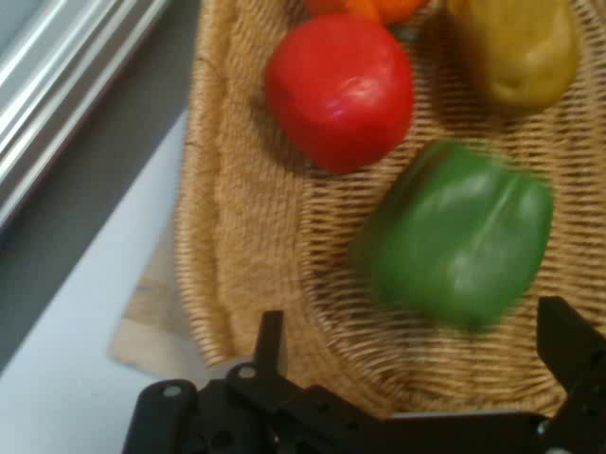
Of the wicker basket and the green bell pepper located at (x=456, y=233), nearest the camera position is the green bell pepper.
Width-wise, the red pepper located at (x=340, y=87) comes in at 0.068 meters.
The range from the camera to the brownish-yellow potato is 0.278 meters.
